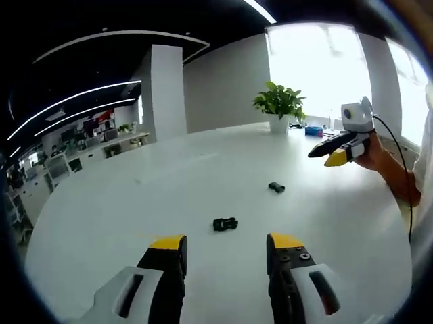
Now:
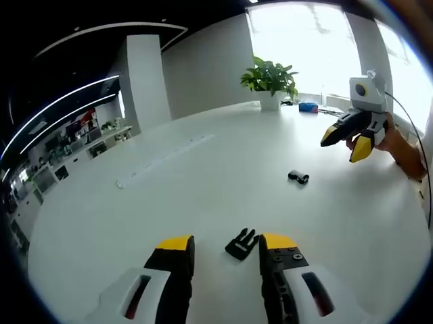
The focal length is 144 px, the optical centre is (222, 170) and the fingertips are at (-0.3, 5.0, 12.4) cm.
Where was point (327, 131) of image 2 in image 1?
[315, 146]
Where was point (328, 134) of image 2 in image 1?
[315, 148]
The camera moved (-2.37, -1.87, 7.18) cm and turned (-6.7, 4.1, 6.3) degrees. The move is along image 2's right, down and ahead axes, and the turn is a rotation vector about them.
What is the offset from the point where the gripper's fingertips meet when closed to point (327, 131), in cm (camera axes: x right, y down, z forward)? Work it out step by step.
In image 1: (315, 146)
Lens distortion: too large to triangulate
Depth by eye ≈ 21.5 cm
Right of the camera ≈ 20.3 cm
Down from the camera ≈ -7.5 cm
From the fingertips = (right, down, depth) − fingertips = (20.3, -7.5, 21.5) − (-0.3, 5.0, 12.4) = (20.6, -12.5, 9.1) cm
Is that point where the fingertips would close? no
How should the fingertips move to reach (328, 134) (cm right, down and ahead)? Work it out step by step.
In image 1: (315, 148)
Lens distortion: too large to triangulate
Depth by eye ≈ 21.1 cm
Right of the camera ≈ 20.0 cm
Down from the camera ≈ -6.8 cm
From the fingertips = (right, down, depth) − fingertips = (20.0, -6.8, 21.1) − (-0.3, 5.0, 12.4) = (20.3, -11.8, 8.7) cm
Is that point where the fingertips would close? no
